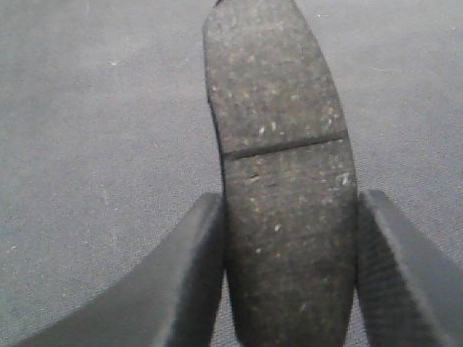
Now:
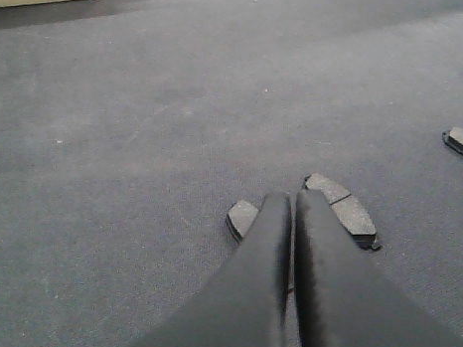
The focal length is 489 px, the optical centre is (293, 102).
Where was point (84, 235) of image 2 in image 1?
[141, 153]
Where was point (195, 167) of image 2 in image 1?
hidden
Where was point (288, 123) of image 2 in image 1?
[342, 49]
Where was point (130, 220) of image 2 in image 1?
[184, 140]
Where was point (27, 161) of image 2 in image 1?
[84, 82]
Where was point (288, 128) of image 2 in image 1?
[342, 54]
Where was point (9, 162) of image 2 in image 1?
[67, 82]
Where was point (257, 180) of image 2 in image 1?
hidden
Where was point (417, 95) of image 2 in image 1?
out of view
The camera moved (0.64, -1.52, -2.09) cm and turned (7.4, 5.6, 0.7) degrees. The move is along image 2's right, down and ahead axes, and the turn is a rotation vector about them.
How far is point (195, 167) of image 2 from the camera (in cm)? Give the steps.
Match in image 1: hidden, so can't triangulate
Estimated depth ~ 55.9 cm
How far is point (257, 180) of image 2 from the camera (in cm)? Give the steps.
Match in image 1: hidden, so can't triangulate
Estimated depth ~ 54.1 cm
